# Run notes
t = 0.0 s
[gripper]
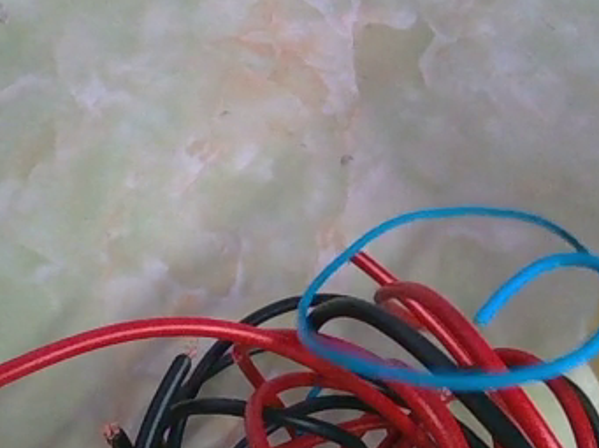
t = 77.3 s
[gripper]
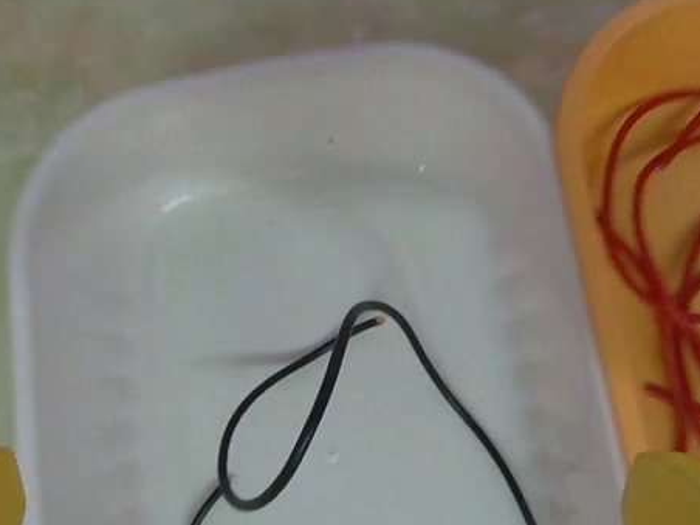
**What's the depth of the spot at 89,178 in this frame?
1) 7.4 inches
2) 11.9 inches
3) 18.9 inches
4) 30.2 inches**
1

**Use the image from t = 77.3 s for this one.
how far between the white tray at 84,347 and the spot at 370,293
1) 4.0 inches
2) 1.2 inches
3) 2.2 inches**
1

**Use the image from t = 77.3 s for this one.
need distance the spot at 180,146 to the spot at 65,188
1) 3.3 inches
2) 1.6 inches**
2

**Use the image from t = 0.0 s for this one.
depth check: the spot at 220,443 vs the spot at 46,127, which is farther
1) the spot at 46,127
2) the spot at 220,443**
1

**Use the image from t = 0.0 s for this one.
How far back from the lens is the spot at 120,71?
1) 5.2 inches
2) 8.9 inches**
2

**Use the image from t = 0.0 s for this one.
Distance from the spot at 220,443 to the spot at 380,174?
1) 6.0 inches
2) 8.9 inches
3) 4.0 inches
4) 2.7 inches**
3

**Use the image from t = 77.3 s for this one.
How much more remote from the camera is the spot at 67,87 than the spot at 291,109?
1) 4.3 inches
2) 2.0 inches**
2

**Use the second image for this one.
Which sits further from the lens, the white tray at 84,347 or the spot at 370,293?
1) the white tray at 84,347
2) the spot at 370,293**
2

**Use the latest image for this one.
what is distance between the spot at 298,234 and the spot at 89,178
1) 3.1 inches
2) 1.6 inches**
1

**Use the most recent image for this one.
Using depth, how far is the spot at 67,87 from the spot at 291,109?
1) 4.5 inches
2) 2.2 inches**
1

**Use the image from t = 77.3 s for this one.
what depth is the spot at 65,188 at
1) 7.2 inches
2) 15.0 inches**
1

